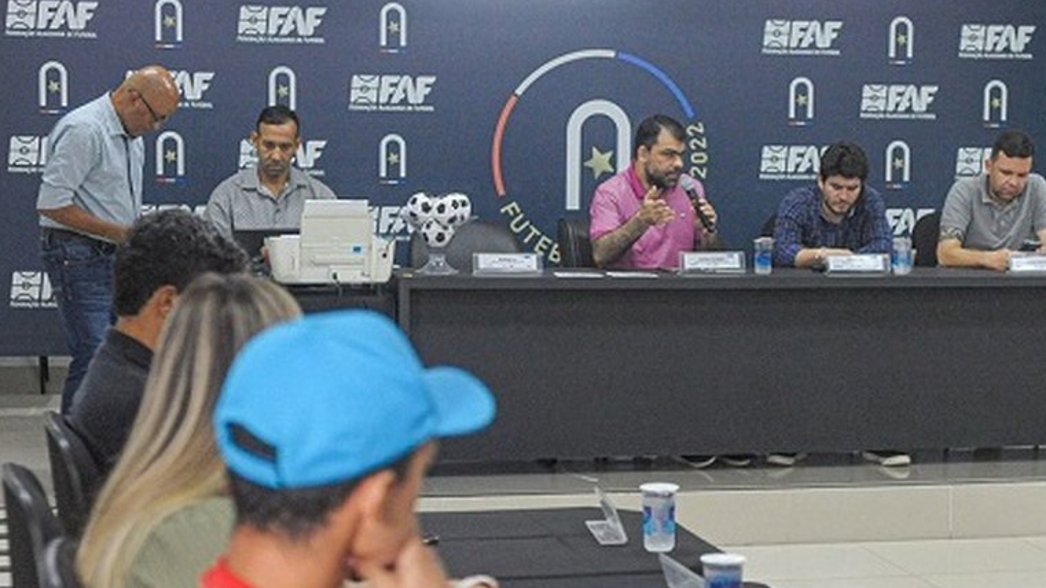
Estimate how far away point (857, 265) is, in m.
6.301
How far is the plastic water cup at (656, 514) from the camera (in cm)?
300.0
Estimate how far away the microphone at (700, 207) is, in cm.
662.1
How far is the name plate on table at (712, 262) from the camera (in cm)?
624.2
